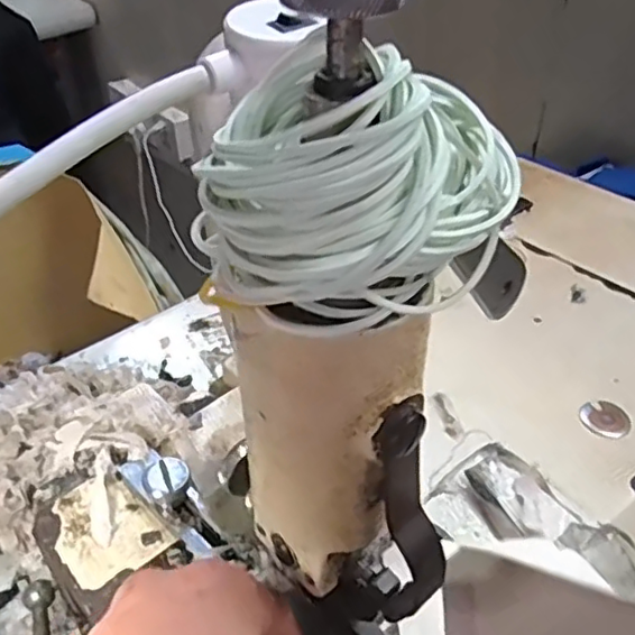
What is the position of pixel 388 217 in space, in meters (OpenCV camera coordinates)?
(0.013, -0.019, 0.127)

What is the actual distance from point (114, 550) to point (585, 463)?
0.719 ft

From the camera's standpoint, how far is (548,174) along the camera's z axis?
537 mm

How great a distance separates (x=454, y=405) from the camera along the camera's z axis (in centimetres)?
34.5

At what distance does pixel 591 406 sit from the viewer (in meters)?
0.348

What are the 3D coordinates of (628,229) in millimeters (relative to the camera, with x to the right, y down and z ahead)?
(217, -61, 469)

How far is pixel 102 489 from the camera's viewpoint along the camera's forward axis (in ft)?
1.006

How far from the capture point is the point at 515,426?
0.337 meters

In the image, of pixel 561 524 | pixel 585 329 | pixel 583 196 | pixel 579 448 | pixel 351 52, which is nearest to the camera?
pixel 351 52

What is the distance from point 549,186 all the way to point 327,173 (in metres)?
0.436

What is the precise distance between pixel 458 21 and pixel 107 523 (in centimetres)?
66.5

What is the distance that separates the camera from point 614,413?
344 millimetres

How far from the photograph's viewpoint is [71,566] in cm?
28.1

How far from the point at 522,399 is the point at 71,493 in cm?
22.7

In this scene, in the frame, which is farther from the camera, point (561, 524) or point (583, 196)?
point (583, 196)

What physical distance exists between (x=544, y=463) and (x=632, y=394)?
0.073m

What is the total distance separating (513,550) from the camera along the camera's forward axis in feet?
0.930

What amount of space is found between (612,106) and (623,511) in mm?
498

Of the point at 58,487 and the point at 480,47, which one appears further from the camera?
the point at 480,47

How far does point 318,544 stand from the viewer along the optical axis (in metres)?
0.201

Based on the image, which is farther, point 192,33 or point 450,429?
point 192,33

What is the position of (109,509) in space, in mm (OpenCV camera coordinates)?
(-92, 86, 300)

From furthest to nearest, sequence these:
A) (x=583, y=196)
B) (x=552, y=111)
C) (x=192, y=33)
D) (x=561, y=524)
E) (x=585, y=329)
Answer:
(x=192, y=33) → (x=552, y=111) → (x=583, y=196) → (x=585, y=329) → (x=561, y=524)
